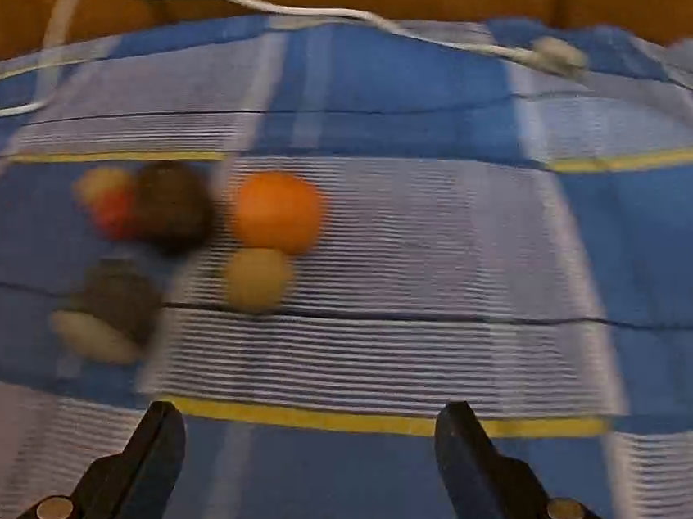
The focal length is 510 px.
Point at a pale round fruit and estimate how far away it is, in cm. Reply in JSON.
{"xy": [256, 279], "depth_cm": 19.5}
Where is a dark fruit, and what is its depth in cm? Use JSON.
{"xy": [170, 204], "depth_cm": 21.6}
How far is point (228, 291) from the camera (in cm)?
19.8
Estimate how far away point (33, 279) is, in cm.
22.7
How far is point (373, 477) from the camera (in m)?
0.154
